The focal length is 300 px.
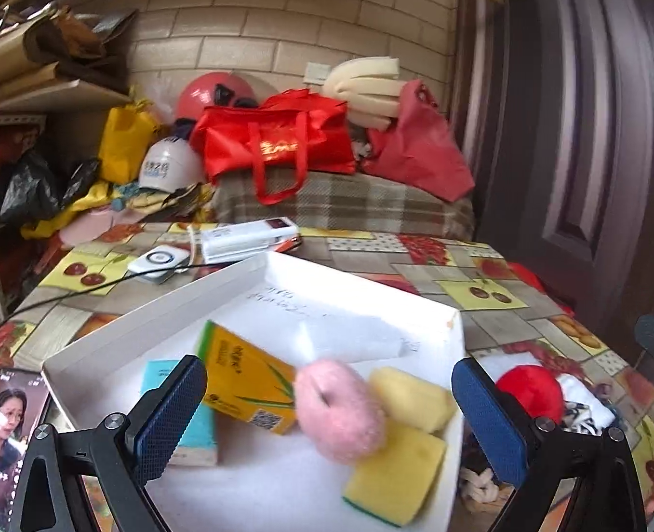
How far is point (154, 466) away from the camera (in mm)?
59

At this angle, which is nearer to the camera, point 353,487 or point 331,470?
point 353,487

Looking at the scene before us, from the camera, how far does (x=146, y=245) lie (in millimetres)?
425

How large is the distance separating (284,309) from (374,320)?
9.9 cm

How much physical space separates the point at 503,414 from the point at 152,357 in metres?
0.246

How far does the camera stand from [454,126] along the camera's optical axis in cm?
88.9

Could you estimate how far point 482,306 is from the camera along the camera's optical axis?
0.411m

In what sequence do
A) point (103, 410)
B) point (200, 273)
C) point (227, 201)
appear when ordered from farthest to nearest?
1. point (227, 201)
2. point (200, 273)
3. point (103, 410)

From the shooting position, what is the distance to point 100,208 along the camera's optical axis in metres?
0.634

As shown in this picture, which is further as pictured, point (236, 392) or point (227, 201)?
point (227, 201)

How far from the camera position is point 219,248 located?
1.325 ft

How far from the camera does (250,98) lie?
2.434 ft

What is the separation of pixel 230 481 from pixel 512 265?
971mm

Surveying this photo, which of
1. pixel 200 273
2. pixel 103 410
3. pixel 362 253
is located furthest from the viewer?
pixel 362 253

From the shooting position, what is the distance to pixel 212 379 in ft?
0.476

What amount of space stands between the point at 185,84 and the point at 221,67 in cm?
19.3

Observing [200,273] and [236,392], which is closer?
[236,392]

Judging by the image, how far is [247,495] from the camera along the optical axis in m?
0.123

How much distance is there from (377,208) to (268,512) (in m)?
0.722

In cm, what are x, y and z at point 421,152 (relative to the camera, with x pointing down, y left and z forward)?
(-30.1, -24.8, 71.8)

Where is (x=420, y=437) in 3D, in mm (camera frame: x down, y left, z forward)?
(101, -55, 148)

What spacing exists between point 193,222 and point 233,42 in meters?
0.671

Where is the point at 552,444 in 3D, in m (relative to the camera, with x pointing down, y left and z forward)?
(0.046, -0.059, 0.050)
